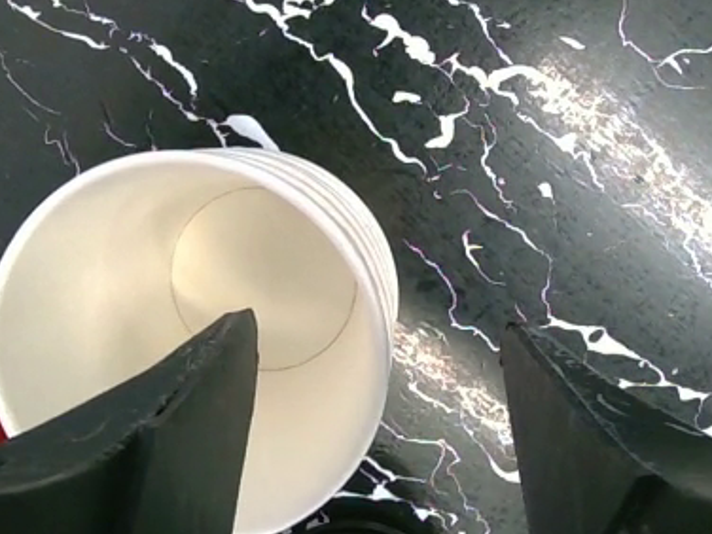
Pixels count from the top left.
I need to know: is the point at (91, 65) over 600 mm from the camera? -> No
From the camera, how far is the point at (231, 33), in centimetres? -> Approximately 29.7 cm
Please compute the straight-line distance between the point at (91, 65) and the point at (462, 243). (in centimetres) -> Approximately 16.9 cm
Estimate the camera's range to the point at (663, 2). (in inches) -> Approximately 11.1 in
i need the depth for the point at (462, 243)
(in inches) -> Approximately 12.1 in
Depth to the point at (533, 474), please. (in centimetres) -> Approximately 12.1 cm
